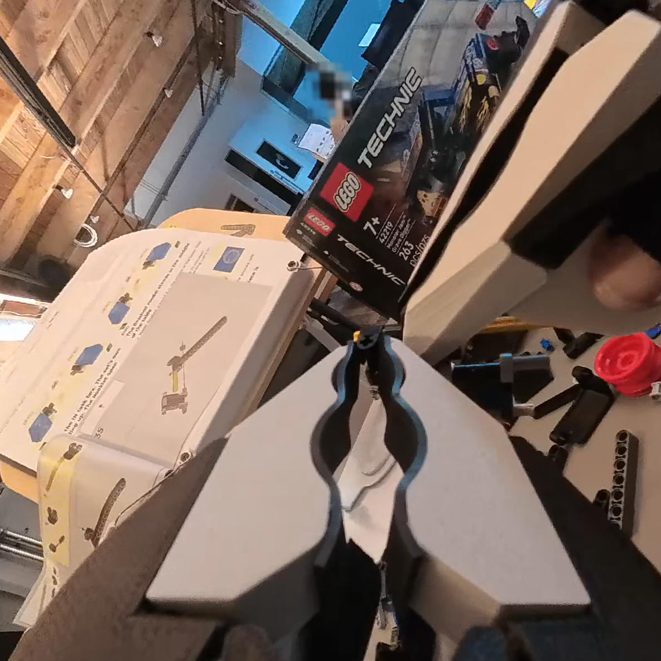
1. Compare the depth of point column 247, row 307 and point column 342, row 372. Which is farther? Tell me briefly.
Point column 247, row 307 is the more distant one.
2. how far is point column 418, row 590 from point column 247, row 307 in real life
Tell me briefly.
Looks like 37.4cm.
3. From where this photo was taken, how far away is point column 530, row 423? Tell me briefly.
I'd estimate 28.9cm.
